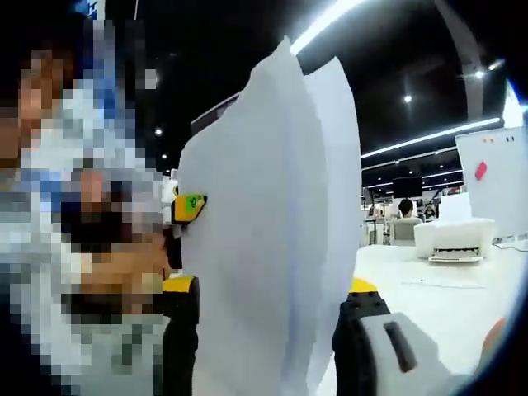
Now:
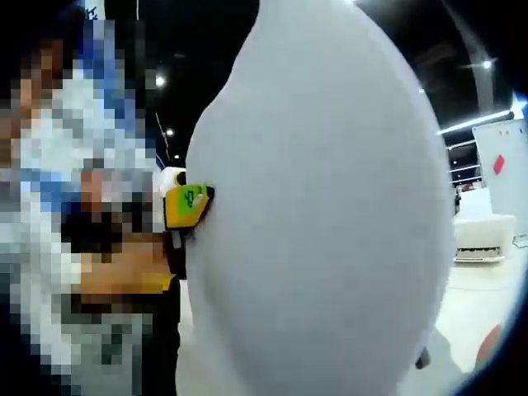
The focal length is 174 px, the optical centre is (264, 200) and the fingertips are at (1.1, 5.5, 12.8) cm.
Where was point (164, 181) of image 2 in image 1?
[167, 190]
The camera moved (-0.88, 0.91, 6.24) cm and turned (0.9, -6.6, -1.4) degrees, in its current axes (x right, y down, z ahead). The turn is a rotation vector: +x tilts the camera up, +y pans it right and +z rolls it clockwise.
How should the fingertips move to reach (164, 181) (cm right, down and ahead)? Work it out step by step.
In image 1: (167, 190)
Lens distortion: too large to triangulate
Estimated depth ≈ 19.3 cm
Right of the camera ≈ -12.7 cm
Down from the camera ≈ -2.5 cm
From the fingertips = (right, down, depth) - fingertips = (-12.7, -2.5, 19.3) - (1.1, 5.5, 12.8) = (-13.8, -8.0, 6.5) cm
Between the fingers? no
